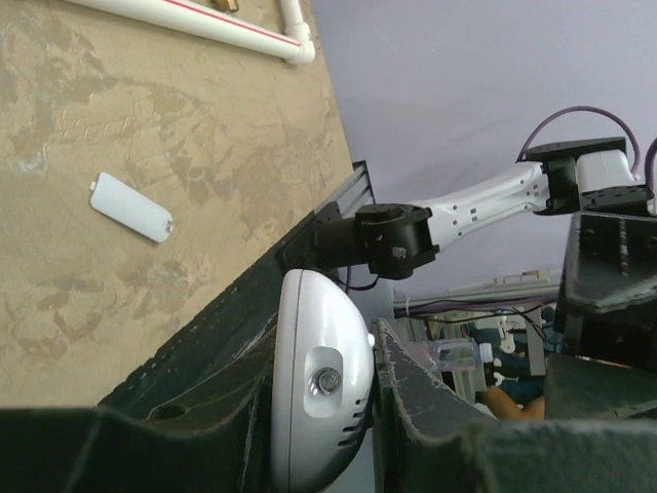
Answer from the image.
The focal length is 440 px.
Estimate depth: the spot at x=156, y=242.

I'd say 33.7 cm.

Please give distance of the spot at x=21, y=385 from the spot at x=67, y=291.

Roughly 5.5 cm in a straight line.

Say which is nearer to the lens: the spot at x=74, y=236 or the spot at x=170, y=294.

The nearer one is the spot at x=74, y=236.

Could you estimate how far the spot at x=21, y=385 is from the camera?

Depth: 23.7 cm.

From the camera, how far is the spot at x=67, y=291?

Depth: 26.7 cm.

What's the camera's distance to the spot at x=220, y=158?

Depth: 42.4 cm.

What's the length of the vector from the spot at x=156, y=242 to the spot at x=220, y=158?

That's roughly 12.1 cm.

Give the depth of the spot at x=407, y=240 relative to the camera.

Somewhere near 49.9 cm.

